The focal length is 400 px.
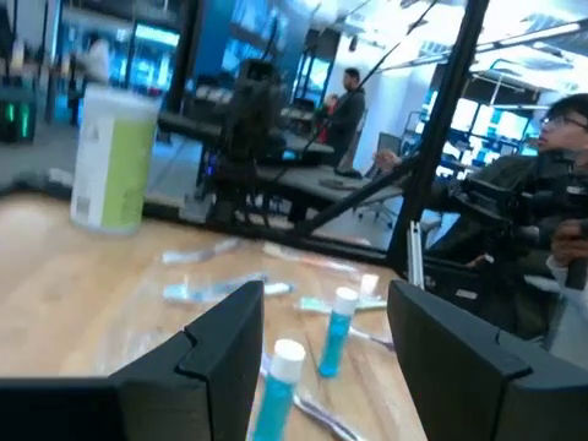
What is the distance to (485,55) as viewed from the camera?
16.127 feet

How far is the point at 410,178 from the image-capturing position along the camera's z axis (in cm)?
78.0

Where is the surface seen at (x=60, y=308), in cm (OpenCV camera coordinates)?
(-24.7, 9.3, 41.2)

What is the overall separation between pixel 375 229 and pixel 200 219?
390 millimetres

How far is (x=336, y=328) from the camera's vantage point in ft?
1.330

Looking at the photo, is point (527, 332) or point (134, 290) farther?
point (527, 332)

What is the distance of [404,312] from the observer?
0.093 m

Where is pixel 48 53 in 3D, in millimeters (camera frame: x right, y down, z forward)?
(-2863, -1948, 4547)

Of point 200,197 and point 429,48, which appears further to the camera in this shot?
point 429,48

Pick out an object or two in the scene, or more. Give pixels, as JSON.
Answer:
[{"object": "table", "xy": [184, 317]}]

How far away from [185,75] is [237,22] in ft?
0.845

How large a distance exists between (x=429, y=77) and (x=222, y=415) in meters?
5.322

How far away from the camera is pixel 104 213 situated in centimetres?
60.4

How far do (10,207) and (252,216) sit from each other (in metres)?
0.411

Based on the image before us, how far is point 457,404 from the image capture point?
0.071 metres

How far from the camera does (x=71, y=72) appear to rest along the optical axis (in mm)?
4675

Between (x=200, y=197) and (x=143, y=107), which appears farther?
(x=200, y=197)

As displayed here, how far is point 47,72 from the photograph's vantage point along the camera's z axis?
4.597m
